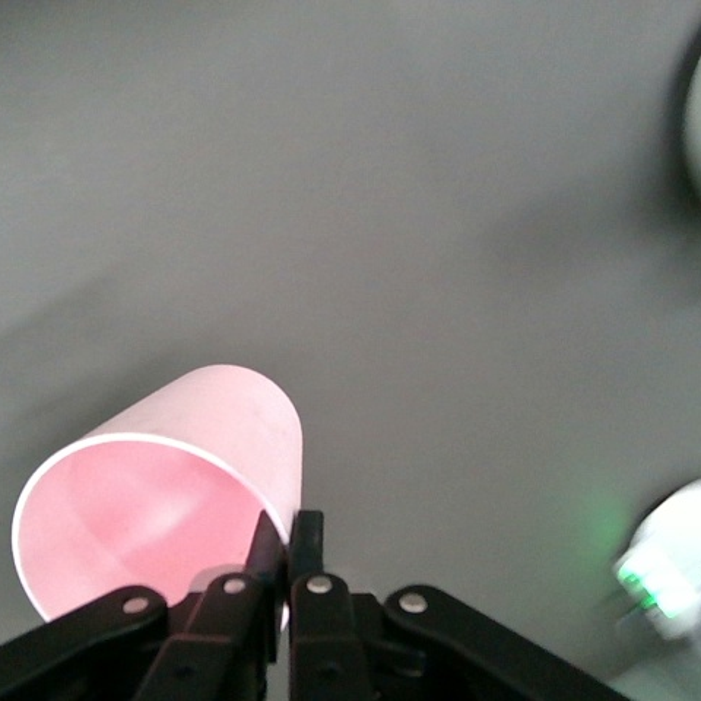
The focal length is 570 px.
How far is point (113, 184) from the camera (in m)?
0.495
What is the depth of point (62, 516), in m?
0.182
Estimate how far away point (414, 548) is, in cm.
66.4
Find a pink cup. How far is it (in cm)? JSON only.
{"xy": [152, 503], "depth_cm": 21.9}
